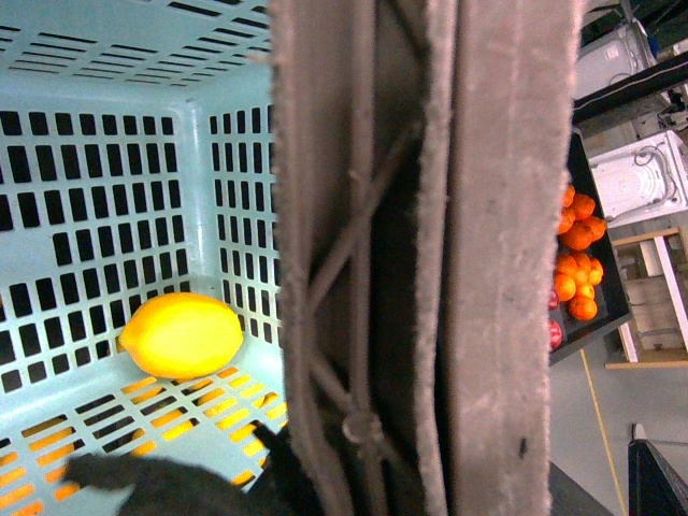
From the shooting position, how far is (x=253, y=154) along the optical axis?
29.0cm

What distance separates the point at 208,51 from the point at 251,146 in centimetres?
7.7

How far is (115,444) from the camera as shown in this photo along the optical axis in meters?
0.26

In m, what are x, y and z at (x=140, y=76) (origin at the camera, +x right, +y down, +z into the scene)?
(-0.125, -0.115, 0.262)

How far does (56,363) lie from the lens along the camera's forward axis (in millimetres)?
290

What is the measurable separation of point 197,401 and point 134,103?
0.685ft

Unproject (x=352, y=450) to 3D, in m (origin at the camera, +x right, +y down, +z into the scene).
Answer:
(0.002, 0.035, 0.080)

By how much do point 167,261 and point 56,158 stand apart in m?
0.10

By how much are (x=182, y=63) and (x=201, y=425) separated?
0.22 m

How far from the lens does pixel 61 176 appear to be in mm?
269

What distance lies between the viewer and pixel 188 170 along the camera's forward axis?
1.073 ft

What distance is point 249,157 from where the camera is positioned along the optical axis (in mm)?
293

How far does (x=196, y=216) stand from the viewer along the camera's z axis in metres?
0.34

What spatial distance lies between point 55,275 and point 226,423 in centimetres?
14.8

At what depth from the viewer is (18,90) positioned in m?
0.24

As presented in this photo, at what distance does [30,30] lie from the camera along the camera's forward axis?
175 millimetres

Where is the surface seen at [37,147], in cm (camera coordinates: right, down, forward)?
(-18.5, -7.0, 25.6)

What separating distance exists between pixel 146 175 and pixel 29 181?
72mm
